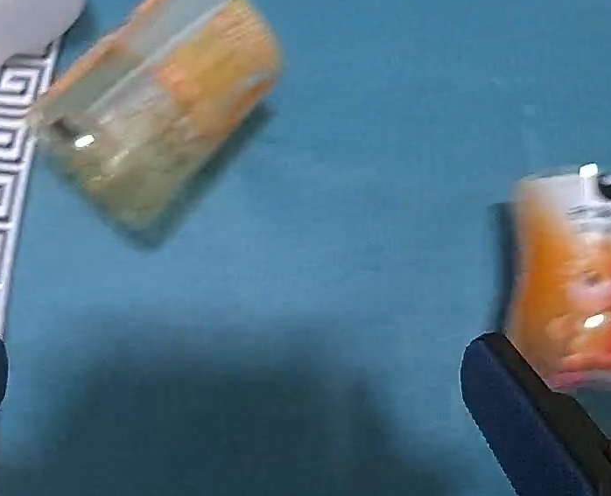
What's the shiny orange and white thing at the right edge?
A packaged item in a glossy wrapper
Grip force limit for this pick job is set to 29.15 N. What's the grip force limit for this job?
The grip force limit is 29.15 N.
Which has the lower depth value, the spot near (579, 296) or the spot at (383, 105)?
spot near (579, 296)
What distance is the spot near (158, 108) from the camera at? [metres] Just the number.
0.160
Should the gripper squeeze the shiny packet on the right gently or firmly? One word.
Gently
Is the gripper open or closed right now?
It's open
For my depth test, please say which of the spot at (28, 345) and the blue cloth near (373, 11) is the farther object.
blue cloth near (373, 11)
